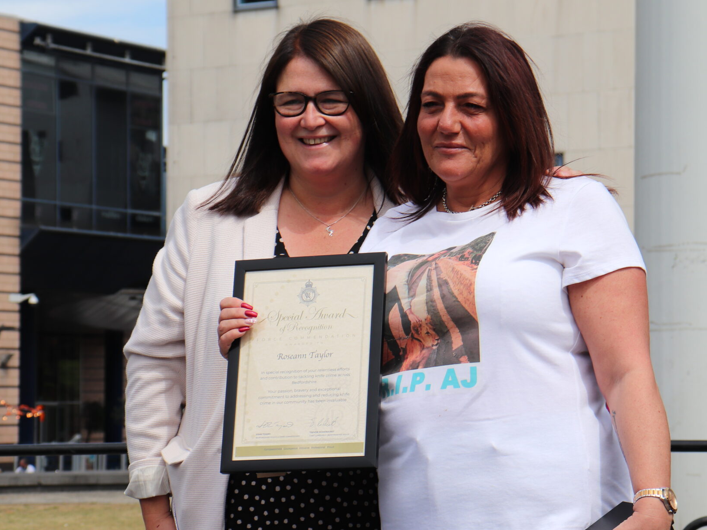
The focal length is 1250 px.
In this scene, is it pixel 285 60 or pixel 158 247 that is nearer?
pixel 285 60

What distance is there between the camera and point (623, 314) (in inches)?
88.5

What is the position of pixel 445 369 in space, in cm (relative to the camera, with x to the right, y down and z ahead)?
(17, 19, 230)

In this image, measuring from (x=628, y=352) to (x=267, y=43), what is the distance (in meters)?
26.6

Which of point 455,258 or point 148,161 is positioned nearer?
point 455,258

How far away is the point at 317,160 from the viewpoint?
2784 millimetres

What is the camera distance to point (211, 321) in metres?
2.77

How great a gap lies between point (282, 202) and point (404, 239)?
50cm

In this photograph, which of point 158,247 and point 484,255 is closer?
point 484,255

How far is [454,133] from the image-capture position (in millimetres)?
2401

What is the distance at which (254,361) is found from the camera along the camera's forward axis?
258cm

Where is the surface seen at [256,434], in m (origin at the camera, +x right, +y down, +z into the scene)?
(-0.19, 0.34, 2.51)

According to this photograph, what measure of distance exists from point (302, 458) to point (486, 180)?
0.66 metres

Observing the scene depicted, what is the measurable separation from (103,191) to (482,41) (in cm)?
4282

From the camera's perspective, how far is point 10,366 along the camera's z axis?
3843 centimetres

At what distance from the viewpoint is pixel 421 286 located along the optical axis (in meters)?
2.39

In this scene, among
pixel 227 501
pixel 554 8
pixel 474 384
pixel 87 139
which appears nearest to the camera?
pixel 474 384

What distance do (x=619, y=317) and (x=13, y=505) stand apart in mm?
15135

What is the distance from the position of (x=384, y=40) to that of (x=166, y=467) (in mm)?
25015

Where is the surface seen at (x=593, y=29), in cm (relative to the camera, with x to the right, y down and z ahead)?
(491, -482, 2539)

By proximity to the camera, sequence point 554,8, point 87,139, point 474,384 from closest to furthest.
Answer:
point 474,384
point 554,8
point 87,139

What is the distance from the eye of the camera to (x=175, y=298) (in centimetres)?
286

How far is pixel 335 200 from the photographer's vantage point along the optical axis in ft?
9.60
